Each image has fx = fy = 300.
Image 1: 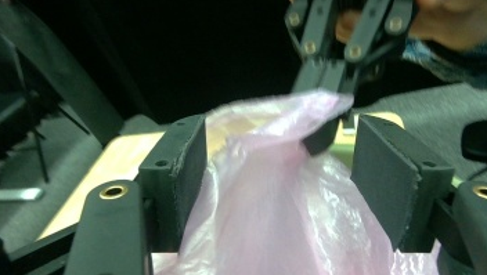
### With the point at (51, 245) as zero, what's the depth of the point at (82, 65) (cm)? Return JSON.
{"estimate_cm": 142.0}

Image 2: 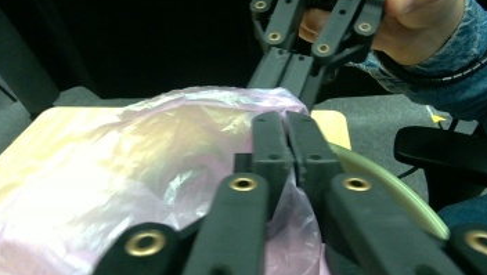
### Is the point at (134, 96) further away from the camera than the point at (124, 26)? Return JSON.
{"estimate": true}

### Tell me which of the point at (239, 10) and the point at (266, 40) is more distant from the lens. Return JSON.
{"estimate": "point at (239, 10)"}

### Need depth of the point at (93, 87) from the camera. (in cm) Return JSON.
{"estimate_cm": 152.3}

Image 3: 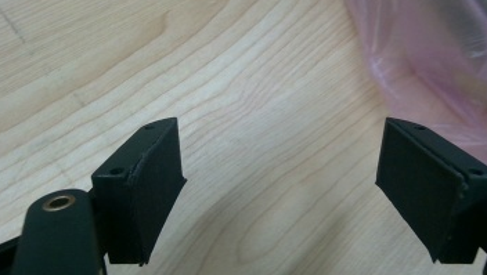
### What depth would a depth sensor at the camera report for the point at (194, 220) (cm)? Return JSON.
{"estimate_cm": 12.1}

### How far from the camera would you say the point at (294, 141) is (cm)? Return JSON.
{"estimate_cm": 13.6}

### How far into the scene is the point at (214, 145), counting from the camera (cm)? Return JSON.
{"estimate_cm": 13.5}

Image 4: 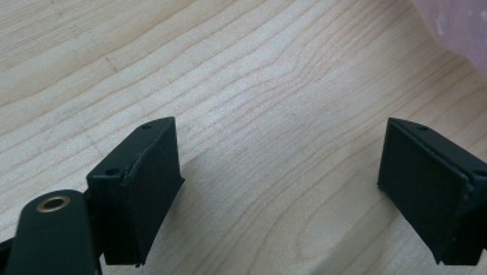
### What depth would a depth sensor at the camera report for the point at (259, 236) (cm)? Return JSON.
{"estimate_cm": 9.7}

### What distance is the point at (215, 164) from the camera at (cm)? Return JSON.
{"estimate_cm": 10.8}

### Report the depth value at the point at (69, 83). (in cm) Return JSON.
{"estimate_cm": 12.6}

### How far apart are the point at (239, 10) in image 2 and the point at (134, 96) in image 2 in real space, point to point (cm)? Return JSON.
{"estimate_cm": 71.7}

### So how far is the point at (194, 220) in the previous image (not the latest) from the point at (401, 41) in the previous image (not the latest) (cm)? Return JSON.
{"estimate_cm": 14.3}

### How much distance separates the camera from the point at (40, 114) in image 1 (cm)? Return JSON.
{"estimate_cm": 242.3}

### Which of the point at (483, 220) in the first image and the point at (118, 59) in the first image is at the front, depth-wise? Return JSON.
{"estimate": "point at (483, 220) in the first image"}

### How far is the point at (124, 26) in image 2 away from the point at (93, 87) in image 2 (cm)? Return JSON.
{"estimate_cm": 43.2}

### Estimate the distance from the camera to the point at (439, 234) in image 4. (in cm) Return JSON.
{"estimate_cm": 6.9}

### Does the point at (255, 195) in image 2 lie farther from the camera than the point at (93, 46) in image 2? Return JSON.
{"estimate": false}

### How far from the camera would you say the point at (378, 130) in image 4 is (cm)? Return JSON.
{"estimate_cm": 11.1}

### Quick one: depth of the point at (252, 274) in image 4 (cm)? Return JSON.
{"estimate_cm": 9.2}

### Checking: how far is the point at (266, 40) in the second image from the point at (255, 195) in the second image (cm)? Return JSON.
{"estimate_cm": 10.6}

